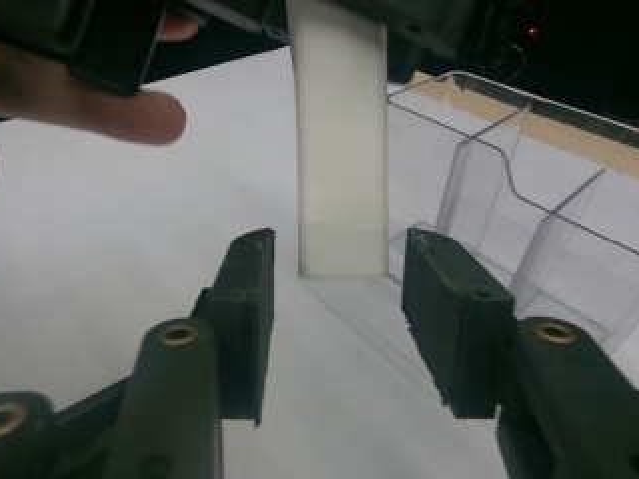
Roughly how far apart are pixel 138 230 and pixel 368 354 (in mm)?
168

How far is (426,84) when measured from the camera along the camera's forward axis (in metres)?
0.220

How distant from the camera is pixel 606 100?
144.0 cm

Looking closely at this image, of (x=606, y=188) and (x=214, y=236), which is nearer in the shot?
(x=606, y=188)

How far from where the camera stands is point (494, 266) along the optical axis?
19.0 centimetres

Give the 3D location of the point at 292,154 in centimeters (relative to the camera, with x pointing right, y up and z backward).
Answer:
(-2.3, 7.0, -35.9)

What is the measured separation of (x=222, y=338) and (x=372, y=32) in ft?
0.251

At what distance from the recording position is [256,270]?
0.085m

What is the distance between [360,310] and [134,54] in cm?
16.4

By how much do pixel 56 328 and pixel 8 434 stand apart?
0.192m

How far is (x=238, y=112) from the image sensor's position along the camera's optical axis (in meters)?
0.416

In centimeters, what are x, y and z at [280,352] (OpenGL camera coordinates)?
(-1.9, -5.6, -21.4)

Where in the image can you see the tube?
(338, 150)

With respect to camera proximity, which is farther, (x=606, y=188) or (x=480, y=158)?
(x=606, y=188)

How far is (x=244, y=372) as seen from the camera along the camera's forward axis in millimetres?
77

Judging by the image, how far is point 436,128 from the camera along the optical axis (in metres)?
0.180

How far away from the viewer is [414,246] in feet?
0.317

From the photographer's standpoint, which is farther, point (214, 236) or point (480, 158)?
point (214, 236)

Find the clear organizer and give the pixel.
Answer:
(556,188)
